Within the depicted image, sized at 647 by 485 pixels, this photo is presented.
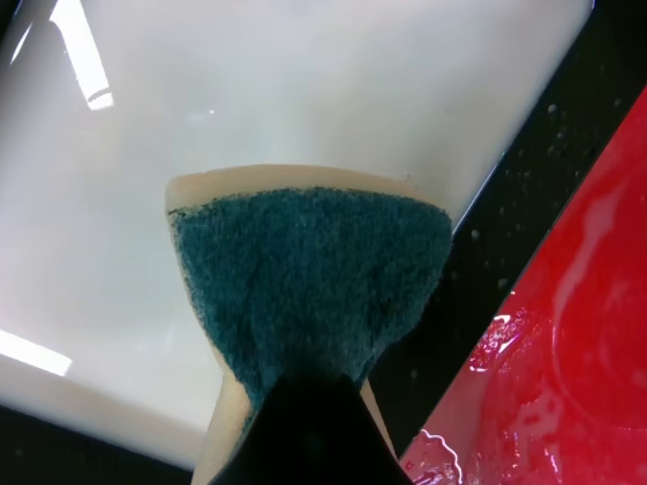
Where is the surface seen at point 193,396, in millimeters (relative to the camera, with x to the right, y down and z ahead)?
(-53, 63, 176)

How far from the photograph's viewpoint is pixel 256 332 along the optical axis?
84mm

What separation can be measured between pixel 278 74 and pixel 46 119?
7.9 cm

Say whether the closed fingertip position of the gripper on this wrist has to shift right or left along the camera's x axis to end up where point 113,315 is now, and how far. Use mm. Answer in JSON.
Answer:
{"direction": "left", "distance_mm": 76}

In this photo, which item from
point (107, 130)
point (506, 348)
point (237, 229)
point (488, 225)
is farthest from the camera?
point (506, 348)

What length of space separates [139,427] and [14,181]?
0.105 m

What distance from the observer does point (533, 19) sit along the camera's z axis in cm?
16.7

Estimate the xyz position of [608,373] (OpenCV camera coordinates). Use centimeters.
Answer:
(14.4, 6.6, 22.0)

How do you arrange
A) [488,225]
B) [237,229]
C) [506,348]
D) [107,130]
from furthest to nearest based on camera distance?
[506,348] → [488,225] → [107,130] → [237,229]

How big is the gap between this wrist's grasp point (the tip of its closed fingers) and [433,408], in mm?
120

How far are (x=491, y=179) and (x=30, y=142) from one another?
16.9cm

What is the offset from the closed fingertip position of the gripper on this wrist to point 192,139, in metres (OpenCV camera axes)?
(-0.044, -0.070, 0.058)

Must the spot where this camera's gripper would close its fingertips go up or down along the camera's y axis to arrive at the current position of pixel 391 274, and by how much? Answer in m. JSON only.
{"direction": "up", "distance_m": 0.027}

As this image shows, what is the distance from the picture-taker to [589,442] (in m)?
0.229

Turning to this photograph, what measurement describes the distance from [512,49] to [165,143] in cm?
13.5

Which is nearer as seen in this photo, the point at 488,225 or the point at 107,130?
the point at 107,130

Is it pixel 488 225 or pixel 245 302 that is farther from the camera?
pixel 488 225

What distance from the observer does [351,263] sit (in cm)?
8.7

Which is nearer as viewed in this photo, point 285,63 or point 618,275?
point 285,63

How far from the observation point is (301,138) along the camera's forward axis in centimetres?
16.1

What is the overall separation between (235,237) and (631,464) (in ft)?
0.889

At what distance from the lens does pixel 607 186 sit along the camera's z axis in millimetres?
194

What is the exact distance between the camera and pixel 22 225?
148 mm

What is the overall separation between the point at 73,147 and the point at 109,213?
2.5 centimetres

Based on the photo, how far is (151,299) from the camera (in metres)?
0.164

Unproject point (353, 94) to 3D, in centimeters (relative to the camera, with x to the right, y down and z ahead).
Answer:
(1.1, -5.4, 16.1)

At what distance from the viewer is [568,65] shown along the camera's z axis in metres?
0.173
